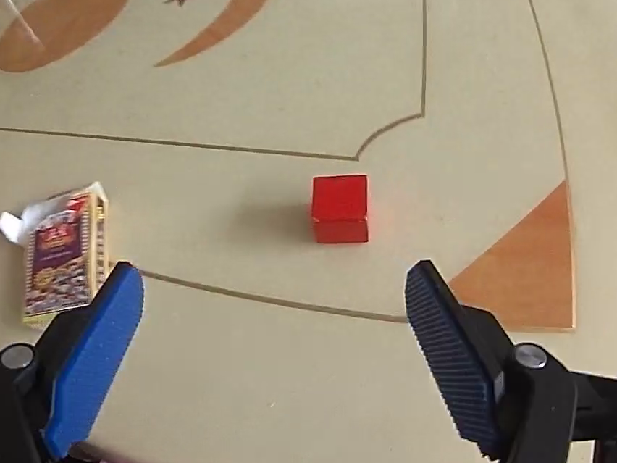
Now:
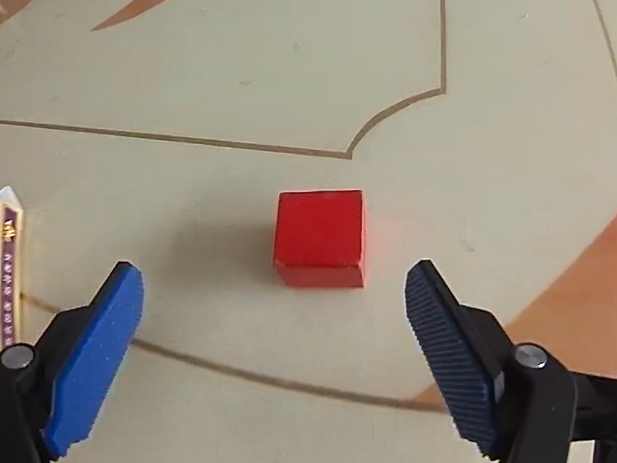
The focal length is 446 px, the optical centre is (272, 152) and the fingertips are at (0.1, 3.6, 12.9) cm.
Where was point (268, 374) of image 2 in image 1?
[303, 303]
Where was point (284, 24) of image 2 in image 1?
[308, 67]
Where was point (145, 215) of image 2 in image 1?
[208, 202]
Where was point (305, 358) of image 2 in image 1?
[330, 291]
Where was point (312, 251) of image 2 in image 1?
[336, 213]
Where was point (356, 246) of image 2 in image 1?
[364, 210]
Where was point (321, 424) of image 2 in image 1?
[343, 335]
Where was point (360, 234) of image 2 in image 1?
[366, 202]
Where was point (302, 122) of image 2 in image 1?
[323, 136]
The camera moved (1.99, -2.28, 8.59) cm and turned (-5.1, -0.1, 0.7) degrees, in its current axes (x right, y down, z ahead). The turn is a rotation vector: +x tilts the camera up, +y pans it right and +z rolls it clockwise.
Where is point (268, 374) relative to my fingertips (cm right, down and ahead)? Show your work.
Same point in image 1: (303, 303)
Lens distortion: too large to triangulate
Depth by eye: about 15.5 cm
Right of the camera: about -0.2 cm
Down from the camera: about 8.5 cm
Offset = (right, down, depth) - fingertips = (-0.2, 8.5, 15.5) - (0.1, 3.6, 12.9) = (-0.3, 4.9, 2.6) cm
Would closing now pinch that exact spot? no
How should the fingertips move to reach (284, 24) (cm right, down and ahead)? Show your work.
Same point in image 1: (308, 67)
Lens distortion: small
Corrected for the turn = (308, 67) rotated by (5.1, 0.1, -0.7) degrees = (308, 25)
Shift in x = 308 - 284 = 24 px
Pixels from centre = 308 - 272 = 36 px
Depth = (focal length * move right - pixels from centre * move ahead) / shift = (446 * 1.99 - 36 * 8.59) / 24 = (887.54 - 309.24) / 24 = 578.3 / 24 = 24.1 cm
Right of the camera: about 0.6 cm
Down from the camera: about -7.1 cm
Offset = (right, down, depth) - fingertips = (0.6, -7.1, 24.1) - (0.1, 3.6, 12.9) = (0.5, -10.7, 11.2) cm
Would closing now pinch that exact spot? no
